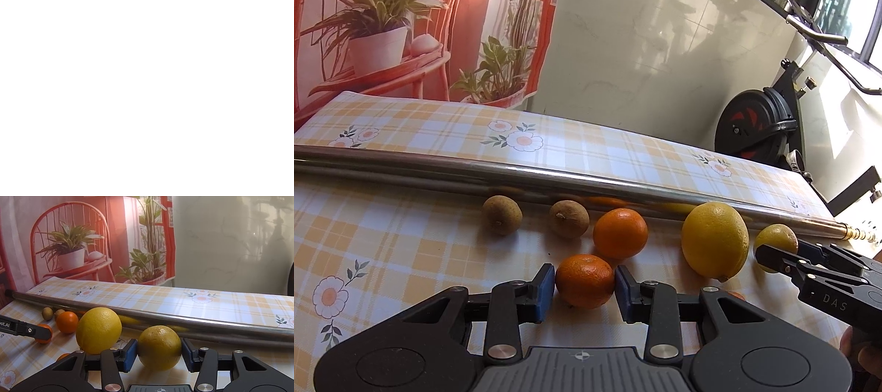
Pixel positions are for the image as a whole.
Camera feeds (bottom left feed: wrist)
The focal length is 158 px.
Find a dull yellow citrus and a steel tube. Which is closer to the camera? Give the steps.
Dull yellow citrus: pixel (159, 345), depth ≈ 12.0 cm
Steel tube: pixel (229, 328), depth ≈ 17.3 cm
Depths: 12.0 < 17.3
Closer: dull yellow citrus
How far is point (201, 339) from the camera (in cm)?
18.8
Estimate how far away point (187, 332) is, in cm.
19.2
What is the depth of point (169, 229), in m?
0.985
